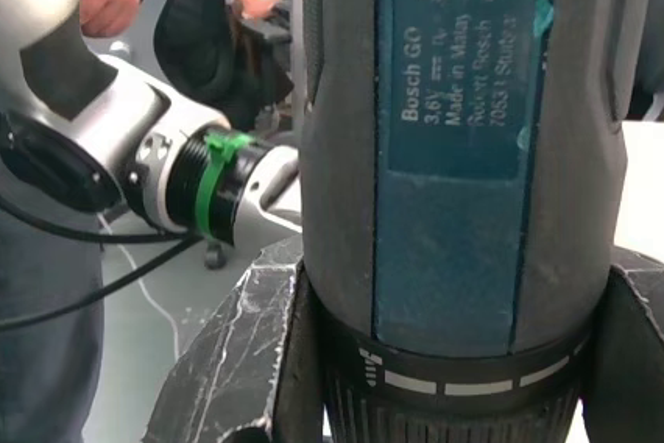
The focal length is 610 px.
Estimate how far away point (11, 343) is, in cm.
70.0
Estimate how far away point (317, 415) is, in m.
0.07
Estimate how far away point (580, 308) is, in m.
0.07
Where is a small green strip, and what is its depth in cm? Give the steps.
Pixel: (222, 145)
Endpoints: (195, 216), (229, 135)
Apparent size = sqrt((229 - 195)^2 + (216 - 135)^2) = 88 px
True size ≈ 4.1 cm
Depth = focal length * true size / apparent size = 610 * 4.1 / 88 = 28.4 cm
